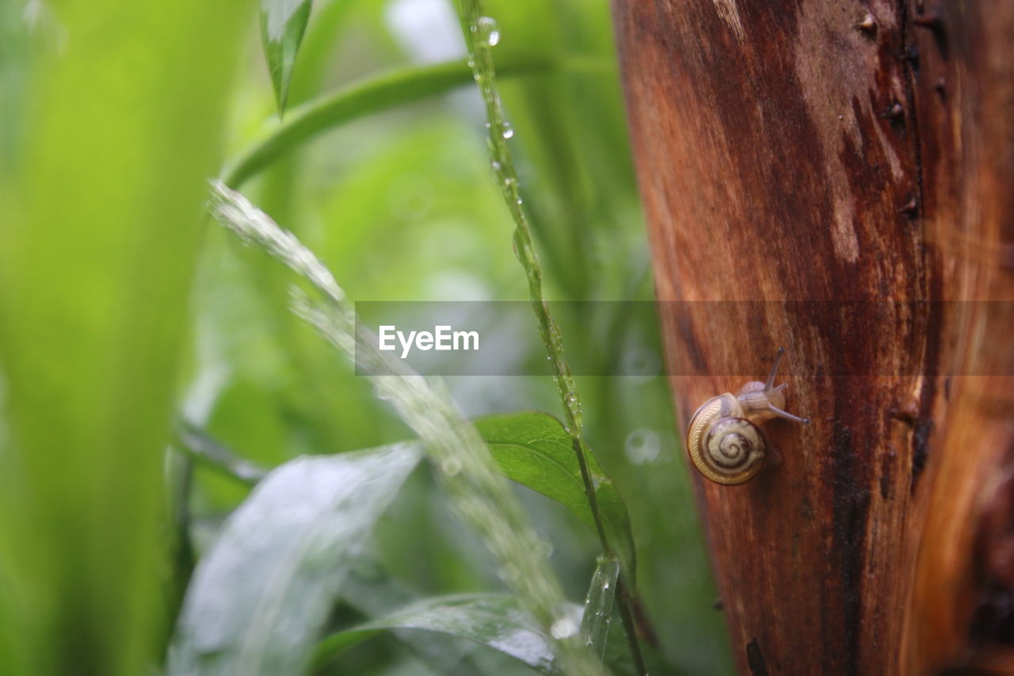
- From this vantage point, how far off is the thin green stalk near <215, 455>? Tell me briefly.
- Close to 209 mm.
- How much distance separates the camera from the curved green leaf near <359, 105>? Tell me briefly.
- About 214 mm from the camera.
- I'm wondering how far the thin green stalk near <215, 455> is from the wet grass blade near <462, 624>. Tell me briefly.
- ~82 mm
